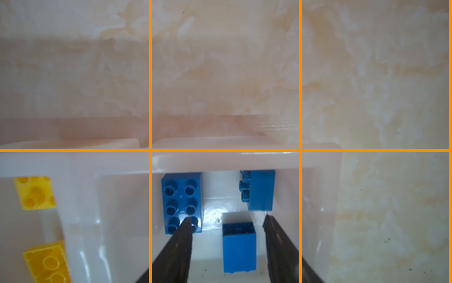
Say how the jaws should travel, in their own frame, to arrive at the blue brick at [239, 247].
right by 1.2 centimeters; down by 6.6 centimeters; forward by 2.6 centimeters
